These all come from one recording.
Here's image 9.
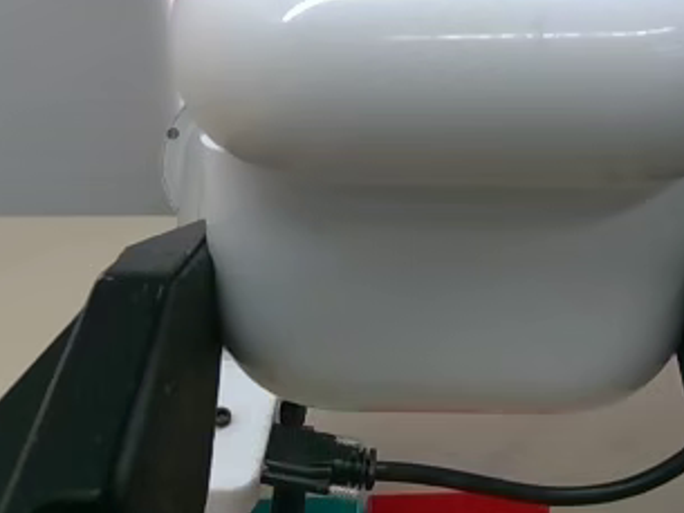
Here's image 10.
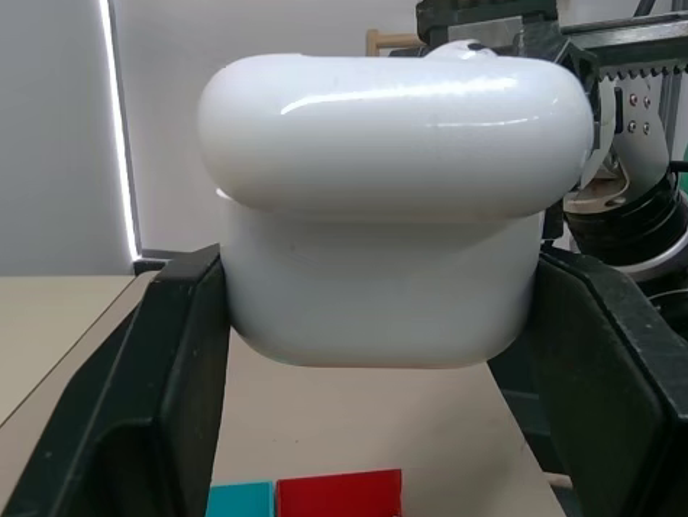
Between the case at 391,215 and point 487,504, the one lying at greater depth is point 487,504.
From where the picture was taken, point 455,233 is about 8.4 centimeters away.
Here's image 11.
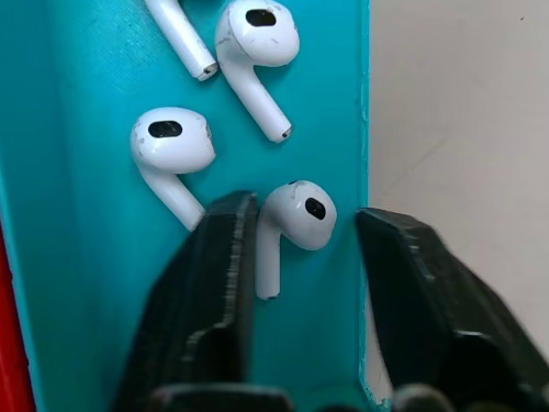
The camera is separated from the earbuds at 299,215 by 9.7 centimeters.
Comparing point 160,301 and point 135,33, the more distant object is point 135,33.
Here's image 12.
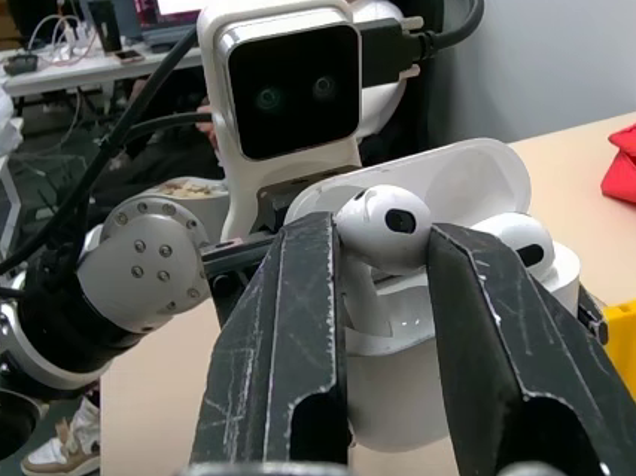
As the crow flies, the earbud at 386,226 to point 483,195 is 6.2 centimeters.
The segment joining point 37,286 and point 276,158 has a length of 15.3 centimeters.
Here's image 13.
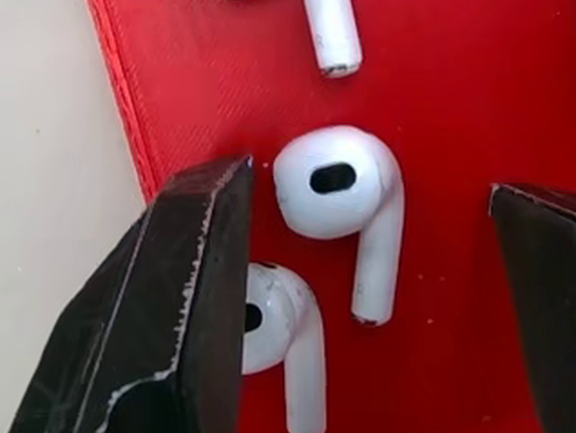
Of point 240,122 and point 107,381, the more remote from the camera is point 240,122.
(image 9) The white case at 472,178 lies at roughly 7.7 centimeters from the camera.
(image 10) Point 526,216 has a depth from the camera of 7.9 centimeters.
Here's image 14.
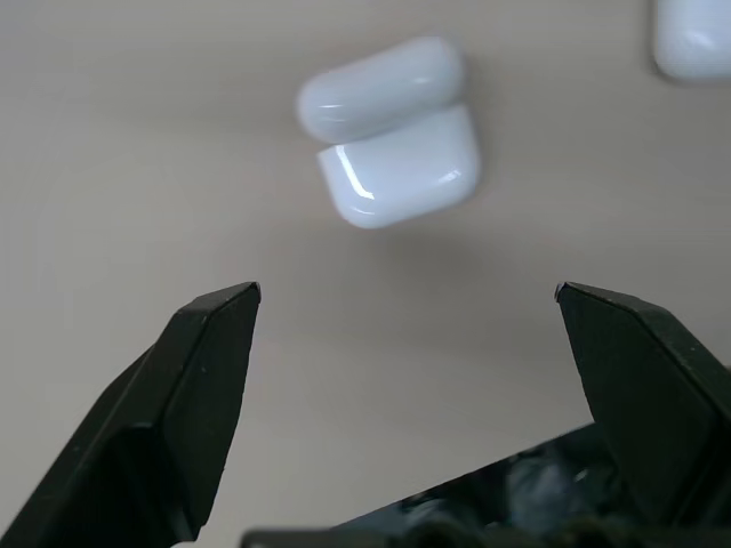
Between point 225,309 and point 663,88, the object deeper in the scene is point 663,88.
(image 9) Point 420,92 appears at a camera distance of 7.1 centimeters.
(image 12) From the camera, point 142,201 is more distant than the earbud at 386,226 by 17.3 centimeters.
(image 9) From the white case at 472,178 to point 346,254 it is 1.6 centimeters.
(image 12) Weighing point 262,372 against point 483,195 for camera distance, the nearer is point 262,372.
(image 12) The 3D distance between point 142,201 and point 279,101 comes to 11.5 centimeters.
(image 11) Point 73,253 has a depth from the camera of 9.1 centimeters.
